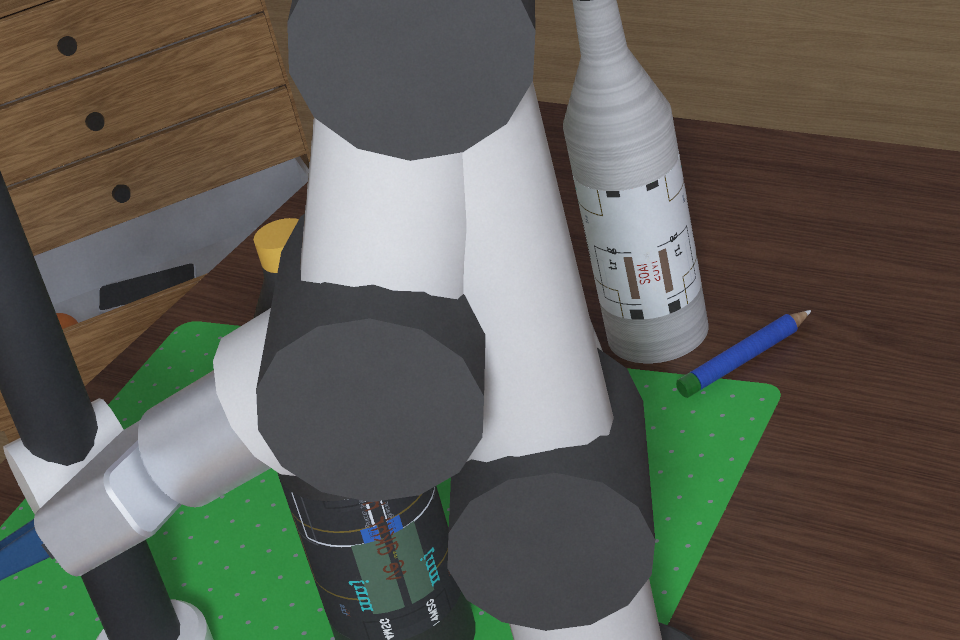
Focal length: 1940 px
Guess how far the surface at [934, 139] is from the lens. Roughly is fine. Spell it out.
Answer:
ten feet
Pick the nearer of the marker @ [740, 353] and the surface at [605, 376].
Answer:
the surface at [605, 376]
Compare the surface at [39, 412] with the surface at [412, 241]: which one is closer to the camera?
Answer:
the surface at [412, 241]
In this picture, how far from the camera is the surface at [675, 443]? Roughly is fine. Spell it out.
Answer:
four feet
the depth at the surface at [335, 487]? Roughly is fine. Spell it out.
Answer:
three feet
